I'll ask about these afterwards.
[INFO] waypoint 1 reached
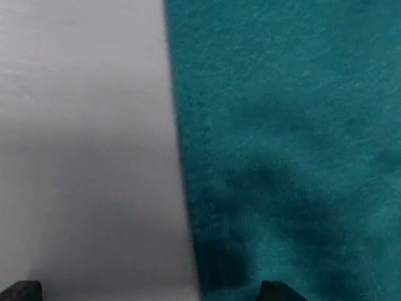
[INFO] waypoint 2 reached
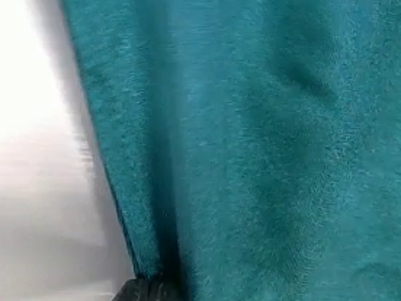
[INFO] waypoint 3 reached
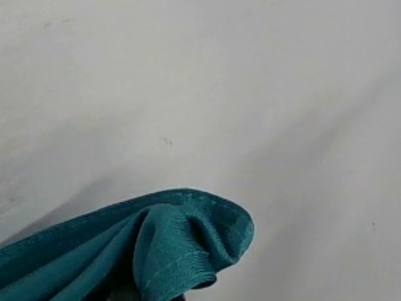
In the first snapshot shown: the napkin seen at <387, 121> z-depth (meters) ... 0.15
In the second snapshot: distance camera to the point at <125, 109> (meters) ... 0.13
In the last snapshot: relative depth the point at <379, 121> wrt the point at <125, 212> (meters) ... 0.17
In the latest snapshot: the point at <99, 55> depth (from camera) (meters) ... 0.17
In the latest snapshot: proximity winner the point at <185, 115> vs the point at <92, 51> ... point at <92, 51>
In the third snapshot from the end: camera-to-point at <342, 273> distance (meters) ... 0.17
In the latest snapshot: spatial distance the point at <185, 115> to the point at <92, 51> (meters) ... 0.04
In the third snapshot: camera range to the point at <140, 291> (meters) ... 0.13
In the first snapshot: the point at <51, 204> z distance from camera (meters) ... 0.14
